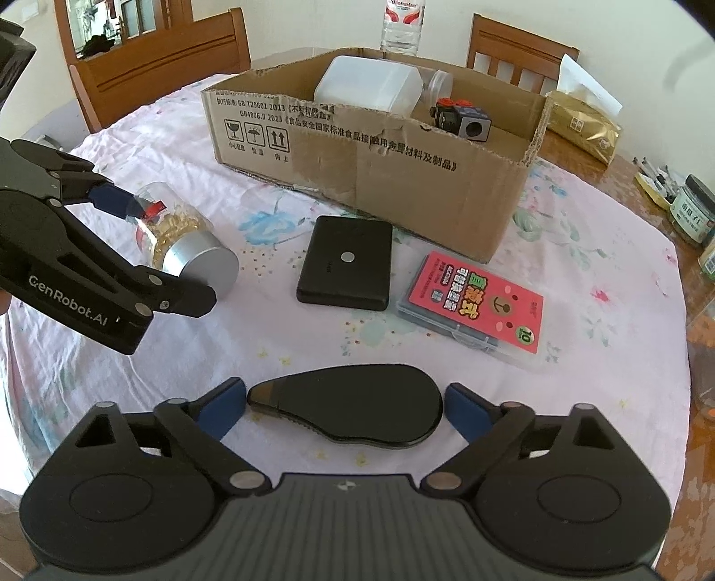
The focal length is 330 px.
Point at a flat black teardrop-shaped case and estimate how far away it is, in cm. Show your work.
Location: (352, 410)
Edges: (345, 365), (345, 443)
Apparent span = 443 - 365 = 78 px
True span ~ 3.3 cm
Depth = focal length * true span / apparent span = 330 * 3.3 / 78 = 14.0 cm
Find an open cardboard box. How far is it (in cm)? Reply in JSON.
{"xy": [370, 151], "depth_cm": 18.0}
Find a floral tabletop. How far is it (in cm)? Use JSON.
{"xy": [581, 250], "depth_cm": 21.9}
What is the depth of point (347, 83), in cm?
25.1
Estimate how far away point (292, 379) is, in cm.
13.6
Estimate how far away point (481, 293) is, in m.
0.177
